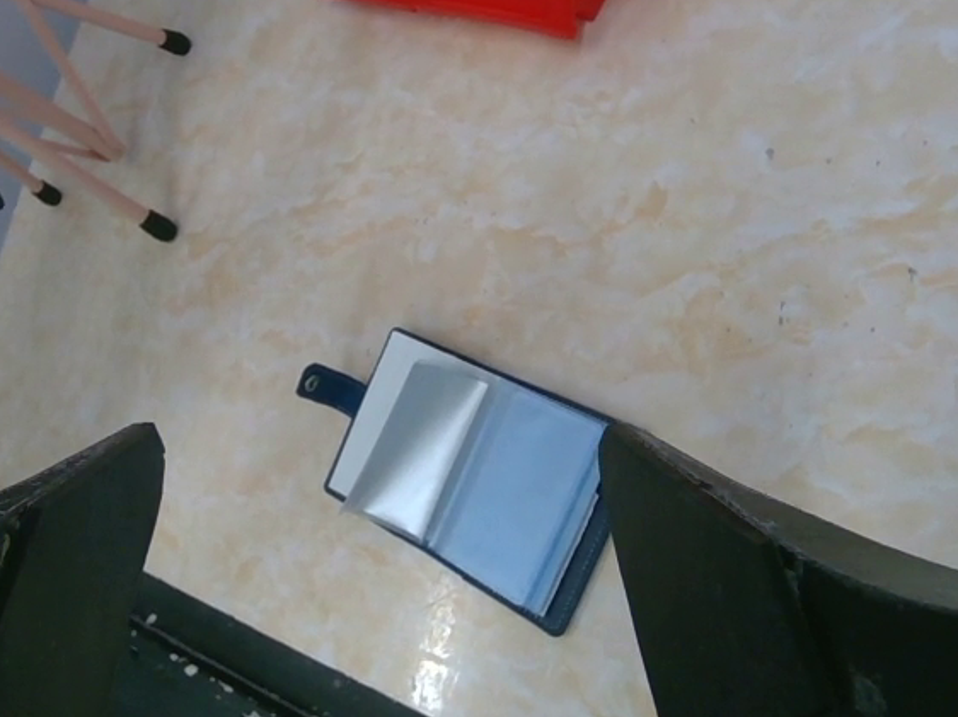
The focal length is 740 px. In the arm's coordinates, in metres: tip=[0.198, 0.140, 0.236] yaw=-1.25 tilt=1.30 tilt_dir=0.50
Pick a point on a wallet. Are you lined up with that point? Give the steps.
Wallet: at (466, 464)
Where the gripper would land if it went straight down: (674, 538)
Offset right in the image ≈ -0.097 m
Offset up in the image ≈ 0.043 m
Image right, in the arm's axes = (cos(yaw), sin(yaw)) = (cos(-1.25), sin(-1.25)) = (0.315, -0.949)
Image up, in the arm's axes = (-sin(yaw), cos(yaw)) = (0.949, 0.315)
Move = offset right * image right + offset up * image up = -0.097 * (0.315, -0.949) + 0.043 * (0.949, 0.315) = (0.010, 0.106) m
Target = tip + move = (0.198, 0.140) + (0.010, 0.106) = (0.208, 0.246) m
Distance to move = sqrt(0.010^2 + 0.106^2) = 0.106 m
Lined up (within 0.02 m)? 0.106 >= 0.02, so no
